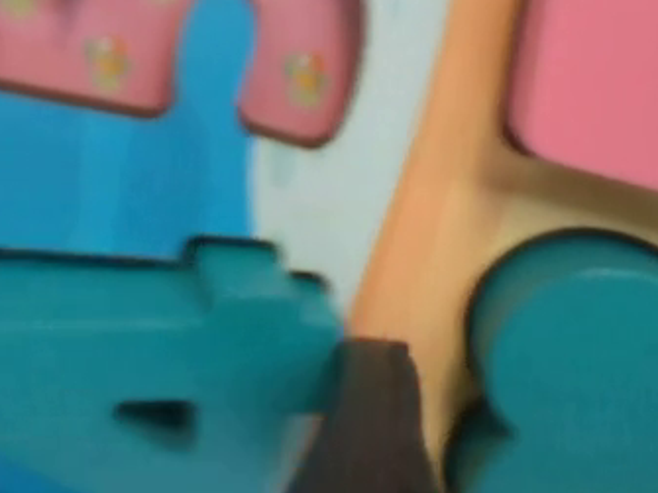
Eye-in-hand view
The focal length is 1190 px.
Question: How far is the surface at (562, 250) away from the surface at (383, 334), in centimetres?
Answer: 2.1

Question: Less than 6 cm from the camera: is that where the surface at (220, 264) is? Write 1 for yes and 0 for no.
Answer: 0

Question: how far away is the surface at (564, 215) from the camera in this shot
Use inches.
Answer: 4.9

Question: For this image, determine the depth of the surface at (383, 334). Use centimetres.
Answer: 13.0

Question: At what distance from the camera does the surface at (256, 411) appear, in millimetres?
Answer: 122

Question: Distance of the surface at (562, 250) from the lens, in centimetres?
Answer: 12.4

